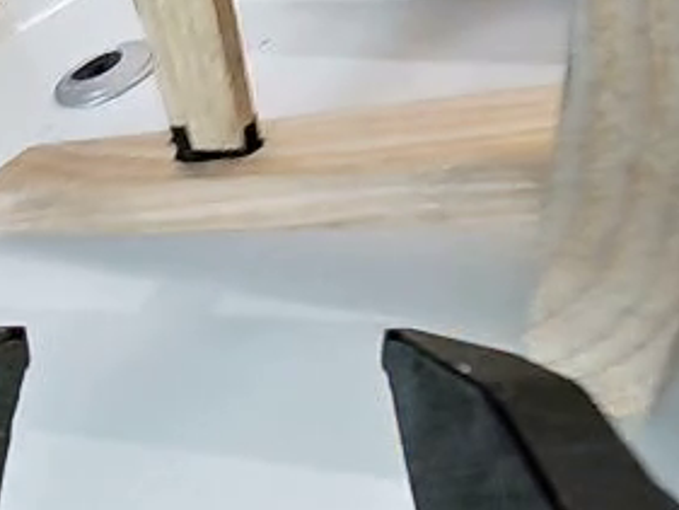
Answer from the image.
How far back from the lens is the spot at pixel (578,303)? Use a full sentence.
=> The spot at pixel (578,303) appears at a camera distance of 5.8 in.
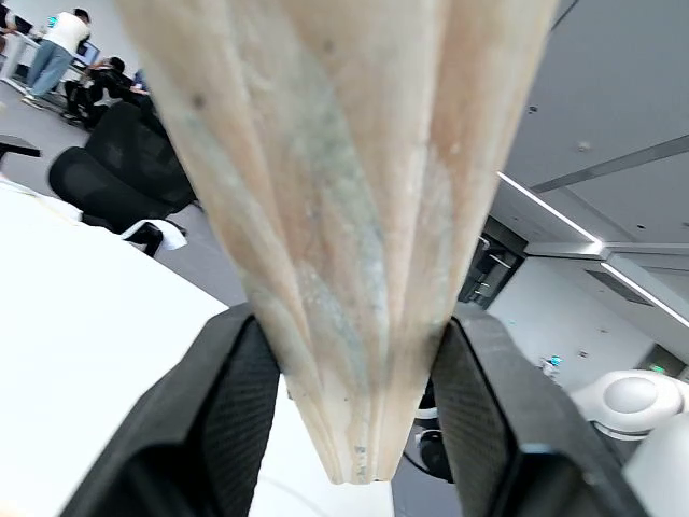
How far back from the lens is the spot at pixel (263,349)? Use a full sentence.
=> The spot at pixel (263,349) appears at a camera distance of 3.0 in.
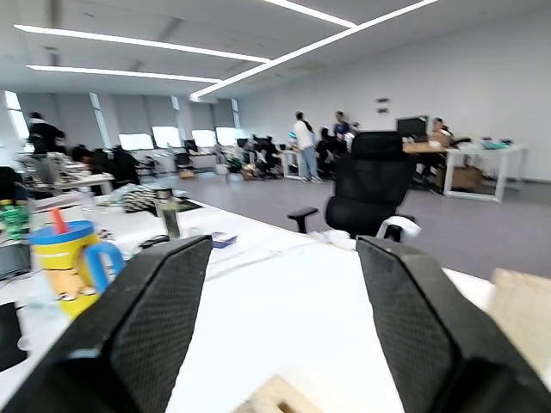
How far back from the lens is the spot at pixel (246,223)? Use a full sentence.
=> The spot at pixel (246,223) appears at a camera distance of 36.3 in.
